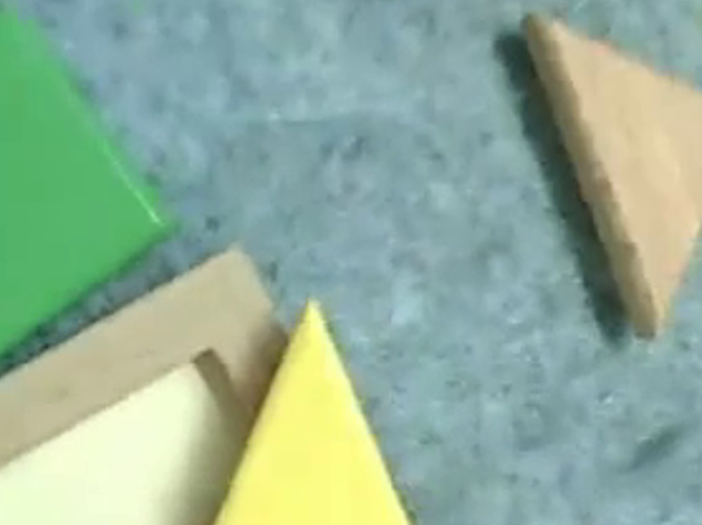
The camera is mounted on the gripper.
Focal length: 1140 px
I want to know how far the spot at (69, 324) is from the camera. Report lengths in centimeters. Its depth is about 15.4 centimeters.
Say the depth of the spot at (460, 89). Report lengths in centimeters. Its depth is about 16.5 centimeters.
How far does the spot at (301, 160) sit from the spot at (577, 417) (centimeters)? About 5.5 centimeters.
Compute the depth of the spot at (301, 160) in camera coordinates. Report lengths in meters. Roughly 0.161 meters.
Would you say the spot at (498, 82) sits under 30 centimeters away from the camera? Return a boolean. True
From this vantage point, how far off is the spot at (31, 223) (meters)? I'd say 0.145 meters.
